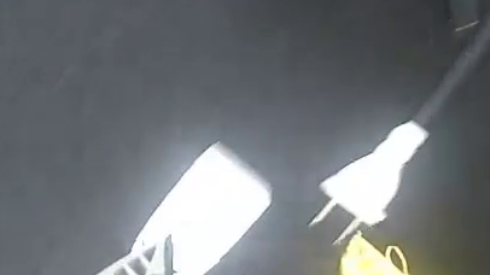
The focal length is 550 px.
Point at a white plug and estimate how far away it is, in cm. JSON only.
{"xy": [363, 187], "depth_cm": 22.2}
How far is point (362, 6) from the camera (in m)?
0.207
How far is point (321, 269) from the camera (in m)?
0.229
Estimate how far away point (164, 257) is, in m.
0.116
